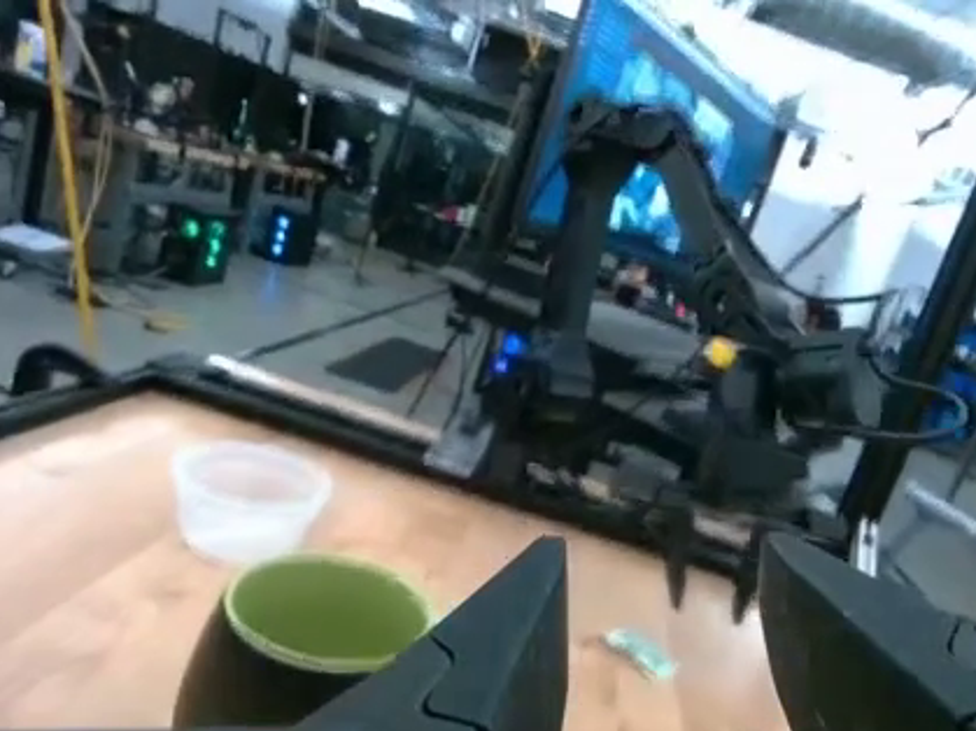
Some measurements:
the green mug near (315, 618) left or right of hand: left
axial distance tip to the green mug near (315, 618): 19.7 centimetres
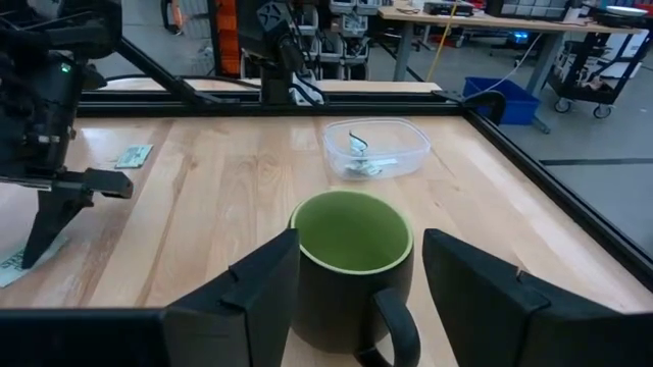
axial distance tip to the mug near (354, 230): 14.1 centimetres
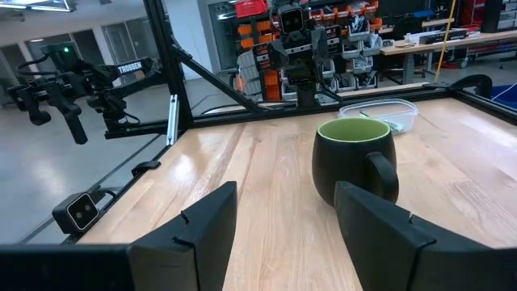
axial distance tip to the mug near (354, 156): 16.7 centimetres
